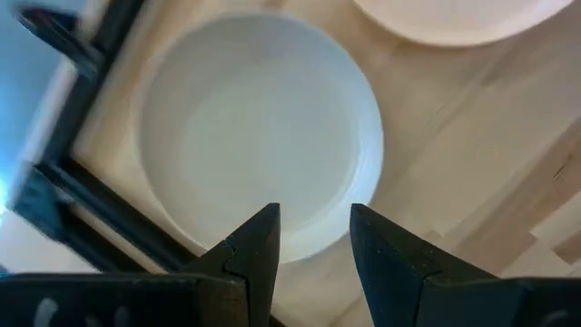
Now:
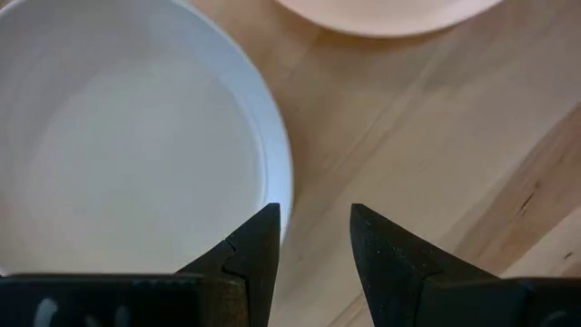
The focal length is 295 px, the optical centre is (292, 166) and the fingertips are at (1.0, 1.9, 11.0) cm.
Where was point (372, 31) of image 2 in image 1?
[444, 44]
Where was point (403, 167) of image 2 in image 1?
[458, 147]
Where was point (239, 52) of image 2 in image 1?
[348, 58]
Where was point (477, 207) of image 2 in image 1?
[516, 177]
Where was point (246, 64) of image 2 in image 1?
[354, 67]
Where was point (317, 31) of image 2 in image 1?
[396, 41]
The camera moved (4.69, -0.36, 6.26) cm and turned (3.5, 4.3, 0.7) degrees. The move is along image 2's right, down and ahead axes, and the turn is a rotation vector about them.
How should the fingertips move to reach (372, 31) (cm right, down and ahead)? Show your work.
Same point in image 1: (444, 44)
Lens distortion: small
Without the rotation = (444, 44) rotated by (-3.5, -4.3, -0.7) degrees = (413, 67)
Shift in x = 413 − 372 = 41 px
Pixels from centre = 413 − 292 = 121 px
Depth = (focal length × move right − pixels from centre × move ahead) / shift = (295 × 4.69 − 121 × 6.26) / 41 = (1383.55 − 757.46) / 41 = 626.09 / 41 = 15.3 cm
Right of the camera = (x − centre x) × depth / focal length = (372 − 292) × 15.3 / 295 = 4.1 cm
Down from the camera = (y − centre y) × depth / focal length = (31 − 166) × 15.3 / 295 = -7.0 cm
Offset = (right, down, depth) − fingertips = (4.1, -7.0, 15.3) − (1.0, 1.9, 11.0) = (3.1, -8.9, 4.3) cm
Between the fingers? no
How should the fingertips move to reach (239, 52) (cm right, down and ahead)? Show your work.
Same point in image 1: (348, 58)
Lens distortion: small
Without the rotation = (348, 58) rotated by (-3.5, -4.3, -0.7) degrees = (323, 79)
Shift in x = 323 − 239 = 84 px
Pixels from centre = 323 − 292 = 31 px
Depth = (focal length × move right − pixels from centre × move ahead) / shift = (295 × 4.69 − 31 × 6.26) / 84 = (1383.55 − 194.06) / 84 = 1189.49 / 84 = 14.2 cm
Right of the camera = (x − centre x) × depth / focal length = (239 − 292) × 14.2 / 295 = -2.6 cm
Down from the camera = (y − centre y) × depth / focal length = (52 − 166) × 14.2 / 295 = -5.5 cm
Offset = (right, down, depth) − fingertips = (-2.6, -5.5, 14.2) − (1.0, 1.9, 11.0) = (-3.6, -7.4, 3.2) cm
Between the fingers? no
